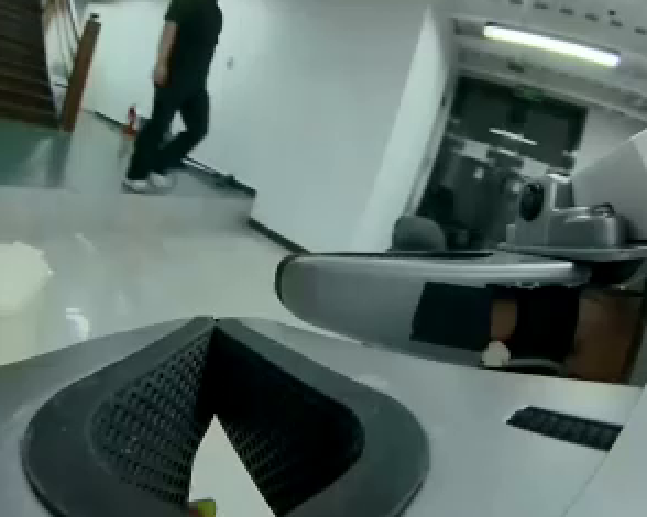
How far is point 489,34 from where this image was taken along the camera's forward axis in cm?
250.0

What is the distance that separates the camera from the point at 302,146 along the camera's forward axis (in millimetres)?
2880

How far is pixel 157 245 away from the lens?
6.715ft

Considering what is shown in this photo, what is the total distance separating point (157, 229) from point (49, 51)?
3430mm

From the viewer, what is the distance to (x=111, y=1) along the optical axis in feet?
12.314

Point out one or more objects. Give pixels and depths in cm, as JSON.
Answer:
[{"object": "bin", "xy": [5, 302], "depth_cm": 57.7}]

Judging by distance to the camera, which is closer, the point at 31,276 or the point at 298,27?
the point at 31,276

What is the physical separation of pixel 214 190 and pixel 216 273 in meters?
1.105

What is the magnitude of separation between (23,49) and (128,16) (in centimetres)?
198.0

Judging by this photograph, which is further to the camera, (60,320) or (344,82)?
(344,82)

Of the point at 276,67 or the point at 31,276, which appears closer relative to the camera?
the point at 31,276

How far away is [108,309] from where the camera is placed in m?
1.293

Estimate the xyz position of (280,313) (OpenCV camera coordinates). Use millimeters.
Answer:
(-236, 319, 1977)

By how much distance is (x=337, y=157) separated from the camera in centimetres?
277.8

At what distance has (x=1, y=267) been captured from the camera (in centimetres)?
64.0

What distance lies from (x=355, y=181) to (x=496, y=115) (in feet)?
10.172

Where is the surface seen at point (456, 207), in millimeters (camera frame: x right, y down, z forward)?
(1737, -586, 4462)

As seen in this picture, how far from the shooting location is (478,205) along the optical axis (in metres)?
4.783
